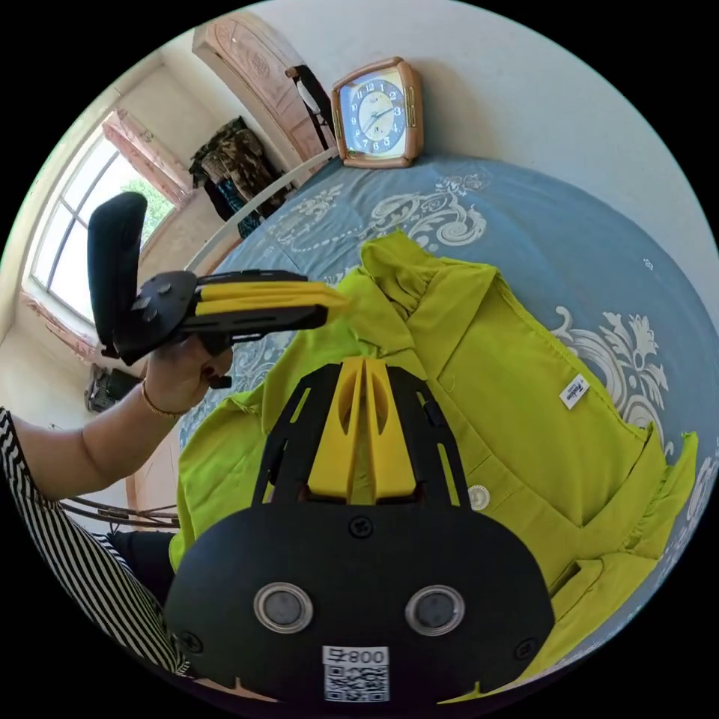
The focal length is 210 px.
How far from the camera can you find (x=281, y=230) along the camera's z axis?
0.466m

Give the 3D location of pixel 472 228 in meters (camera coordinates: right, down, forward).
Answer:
(0.150, -0.186, 0.225)

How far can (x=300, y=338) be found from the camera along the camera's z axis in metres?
0.224

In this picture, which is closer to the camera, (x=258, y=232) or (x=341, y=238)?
(x=341, y=238)

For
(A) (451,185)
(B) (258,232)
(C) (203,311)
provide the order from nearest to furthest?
(C) (203,311), (A) (451,185), (B) (258,232)

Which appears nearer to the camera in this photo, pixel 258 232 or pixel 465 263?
pixel 465 263

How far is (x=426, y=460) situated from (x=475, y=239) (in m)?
0.274

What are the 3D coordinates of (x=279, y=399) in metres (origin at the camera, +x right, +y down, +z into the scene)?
(-0.090, 0.037, 0.219)

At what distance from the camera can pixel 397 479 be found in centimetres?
6.1

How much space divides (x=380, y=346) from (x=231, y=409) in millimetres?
213

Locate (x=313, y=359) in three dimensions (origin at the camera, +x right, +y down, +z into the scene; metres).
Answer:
(-0.049, -0.007, 0.212)

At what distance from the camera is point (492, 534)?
0.040 meters

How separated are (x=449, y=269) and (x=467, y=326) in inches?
2.33

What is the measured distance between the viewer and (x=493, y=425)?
14.0 cm

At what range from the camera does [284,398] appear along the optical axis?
8.68 inches

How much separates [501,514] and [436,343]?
0.496 feet

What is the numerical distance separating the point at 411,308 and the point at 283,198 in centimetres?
182.9

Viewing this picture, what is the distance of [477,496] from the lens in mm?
123

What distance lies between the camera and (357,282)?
0.639 feet

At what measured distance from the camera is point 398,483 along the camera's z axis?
2.38 inches

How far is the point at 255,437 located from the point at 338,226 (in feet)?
1.259

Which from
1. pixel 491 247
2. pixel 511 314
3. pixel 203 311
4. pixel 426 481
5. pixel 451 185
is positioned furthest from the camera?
pixel 451 185
